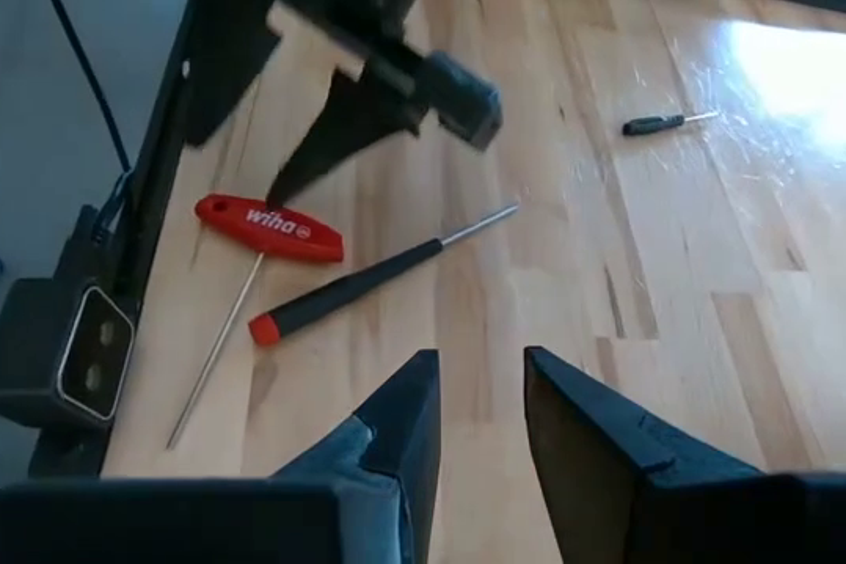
Does the ray from the fingers go within 40 millimetres of the red T-handled hex key at x=267, y=230? Return a boolean.
false
Looking at the image, how far left or right of the fingertips is the red cap at x=264, y=330 (millimetres)? Count right as positive.
-90
Along the approach vector, what's the offset from the TCP to the red cap at x=264, y=330 (millimetres)?
114
If we only count the gripper's forward direction, how far is the red T-handled hex key at x=267, y=230 from the fingertips (millimetres)?
152
